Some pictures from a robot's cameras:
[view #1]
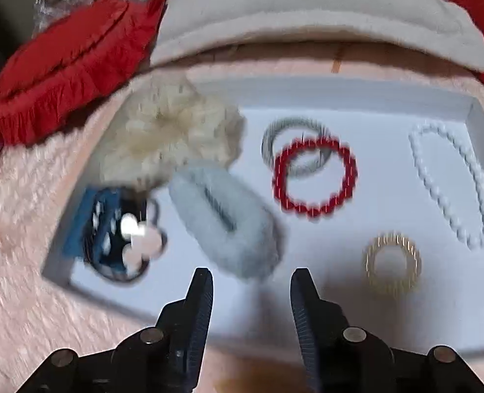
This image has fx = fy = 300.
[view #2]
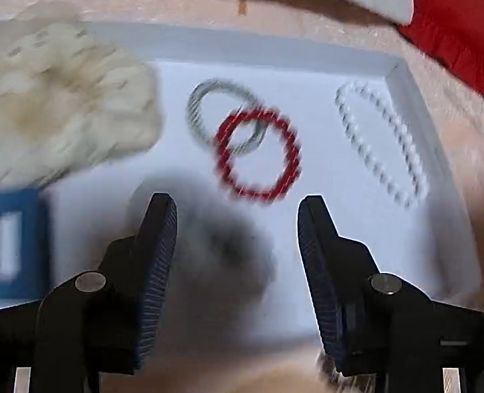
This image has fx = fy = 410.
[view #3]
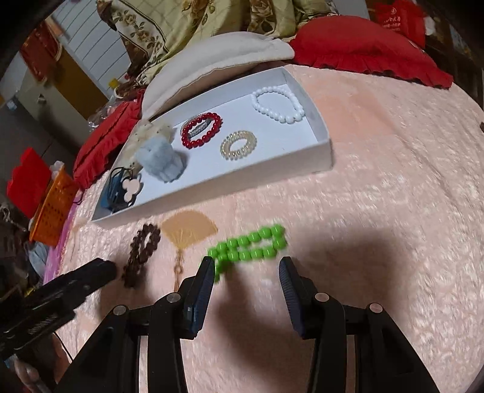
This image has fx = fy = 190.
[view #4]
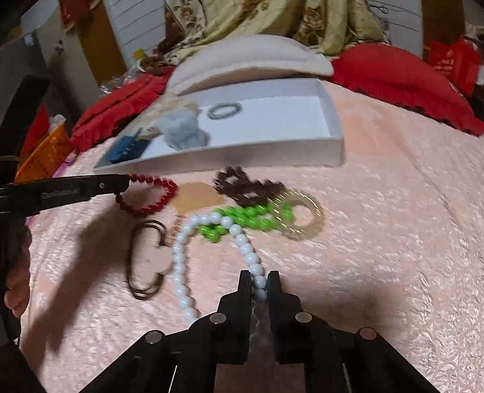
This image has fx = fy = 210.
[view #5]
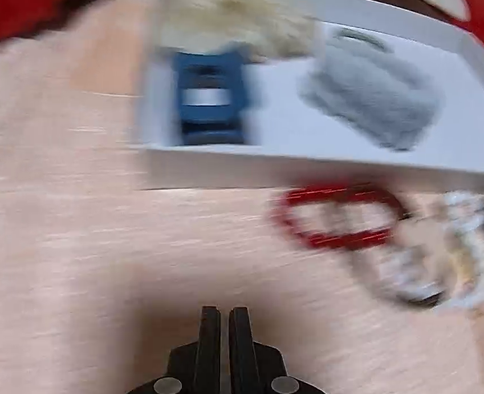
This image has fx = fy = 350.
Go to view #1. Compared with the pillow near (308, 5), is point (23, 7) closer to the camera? Nope
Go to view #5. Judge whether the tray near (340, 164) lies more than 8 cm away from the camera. Yep
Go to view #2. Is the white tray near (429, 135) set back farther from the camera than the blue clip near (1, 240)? Yep
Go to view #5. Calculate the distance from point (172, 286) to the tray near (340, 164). 10.3 cm
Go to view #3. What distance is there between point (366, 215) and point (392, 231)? 2.5 cm
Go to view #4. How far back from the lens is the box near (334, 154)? 17.9 cm
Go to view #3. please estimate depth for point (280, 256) 13.1 cm
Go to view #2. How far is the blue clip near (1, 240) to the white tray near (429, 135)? 31.6 cm
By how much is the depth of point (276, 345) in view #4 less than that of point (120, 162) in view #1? 18.0 cm
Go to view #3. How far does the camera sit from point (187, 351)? 11.8 cm
